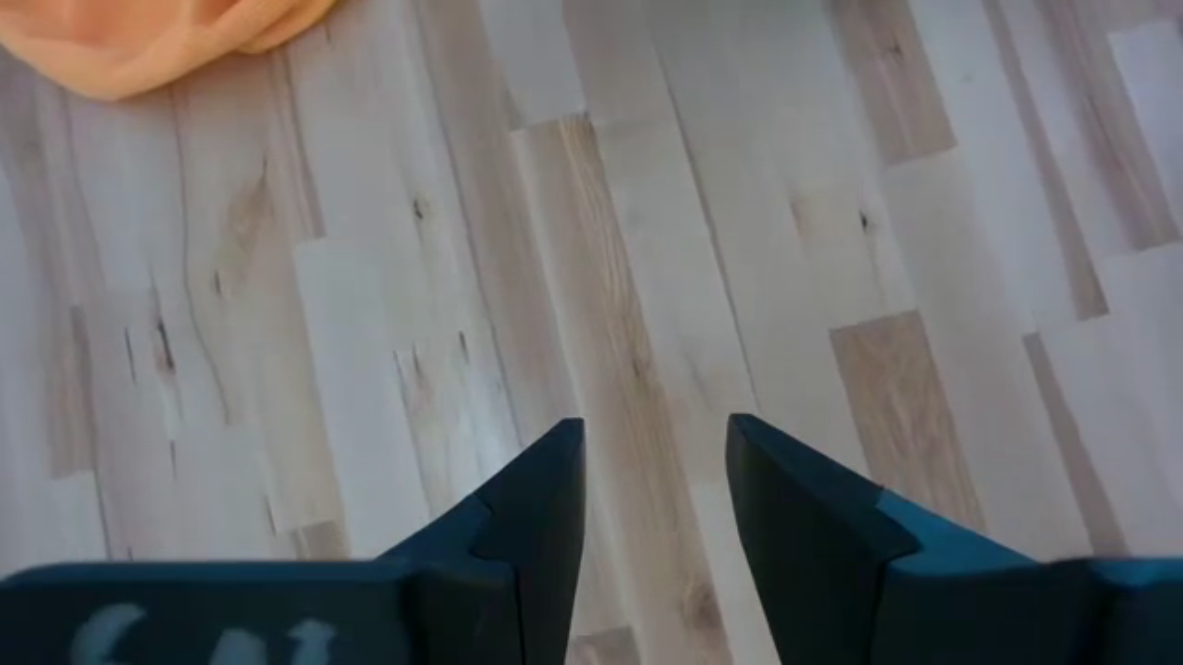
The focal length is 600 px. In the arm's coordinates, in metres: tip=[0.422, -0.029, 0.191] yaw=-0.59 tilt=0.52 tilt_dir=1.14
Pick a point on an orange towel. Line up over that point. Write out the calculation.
Orange towel: pixel (159, 43)
Spot straight below the gripper: (653, 439)
Offset right in the picture ≈ -0.255 m
Offset up in the picture ≈ 0.205 m
Picture right, in the arm's axes = (cos(yaw), sin(yaw)) = (cos(-0.59), sin(-0.59)) = (0.831, -0.556)
Picture up, in the arm's axes = (-sin(yaw), cos(yaw)) = (0.556, 0.831)
Move = offset right · picture right + offset up · picture up = -0.255 · (0.831, -0.556) + 0.205 · (0.556, 0.831) = (-0.098, 0.312) m
Goal = tip + move = (0.422, -0.029) + (-0.098, 0.312) = (0.324, 0.283) m
Distance to move = √((-0.098)² + 0.312²) = 0.327 m
Lined up before the move (within 0.02 m)? 0.327 ≥ 0.02, so no
